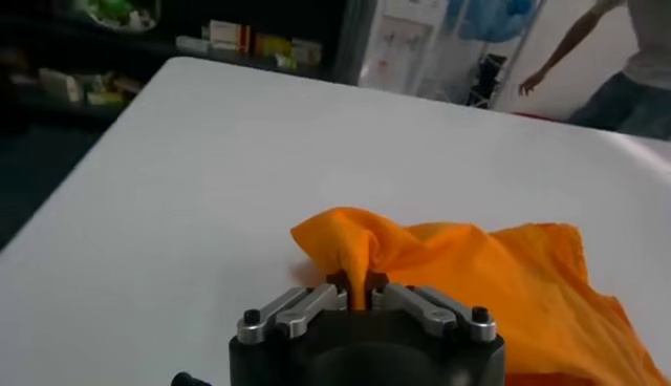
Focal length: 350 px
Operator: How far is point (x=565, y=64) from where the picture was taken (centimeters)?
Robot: Looks like 202.3 centimeters.
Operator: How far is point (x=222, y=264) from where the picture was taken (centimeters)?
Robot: Looks like 25.4 centimeters.
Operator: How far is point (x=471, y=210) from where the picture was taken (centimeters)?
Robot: Looks like 38.1 centimeters.
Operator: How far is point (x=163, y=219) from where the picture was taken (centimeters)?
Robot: Looks like 27.6 centimeters.
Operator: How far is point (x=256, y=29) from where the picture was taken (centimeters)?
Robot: Looks like 167.4 centimeters.
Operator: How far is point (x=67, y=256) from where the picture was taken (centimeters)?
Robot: Looks like 23.2 centimeters.
